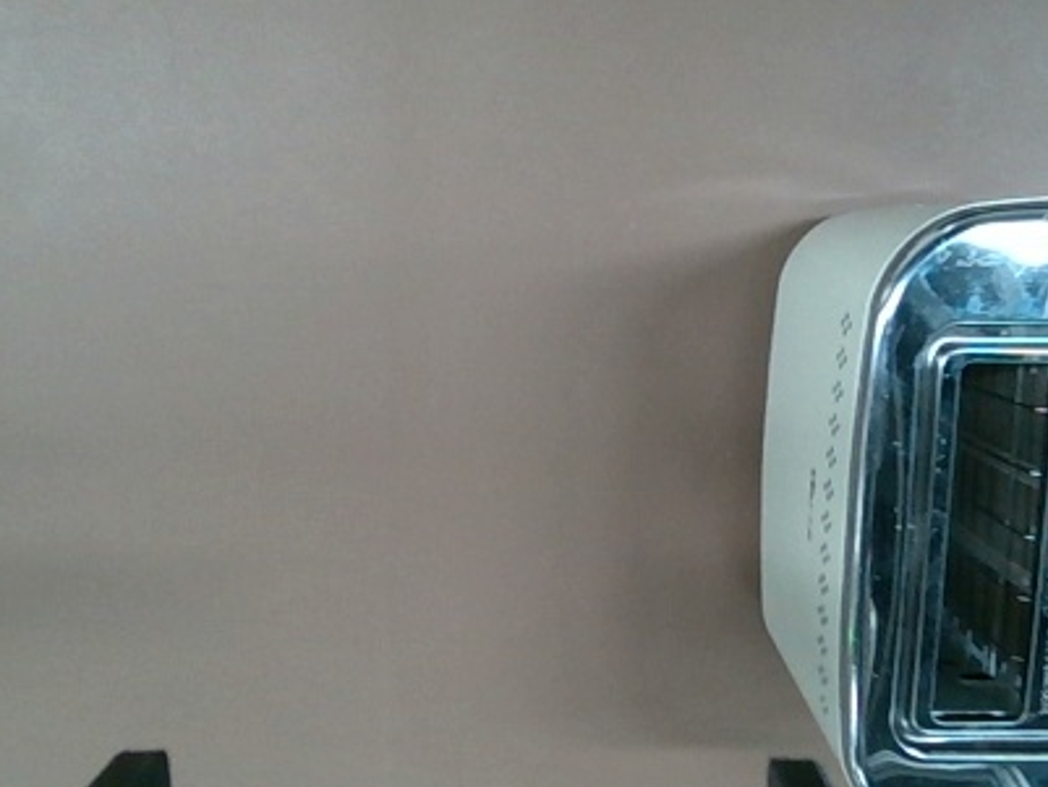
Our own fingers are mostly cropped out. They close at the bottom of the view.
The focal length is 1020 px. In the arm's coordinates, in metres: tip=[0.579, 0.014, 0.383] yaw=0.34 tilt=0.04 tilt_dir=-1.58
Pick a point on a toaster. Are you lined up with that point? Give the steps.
Toaster: pixel (1023, 396)
Spot straight below the gripper: (528, 413)
Gap right in the picture ≈ 0.188 m
Gap up in the picture ≈ 0.030 m
Picture right, in the arm's axes = (cos(yaw), sin(yaw)) = (cos(0.34), sin(0.34)) = (0.943, 0.333)
Picture up, in the arm's axes = (-sin(yaw), cos(yaw)) = (-0.333, 0.943)
Move = gap right × picture right + gap up × picture up = 0.188 × (0.943, 0.333) + 0.030 × (-0.333, 0.943) = (0.167, 0.091) m
Goal = tip + move = (0.579, 0.014) + (0.167, 0.091) = (0.746, 0.105) m
Length of the move = √(0.167² + 0.091²) = 0.190 m
Lined up (within 0.02 m)? 0.190 ≥ 0.02, so no
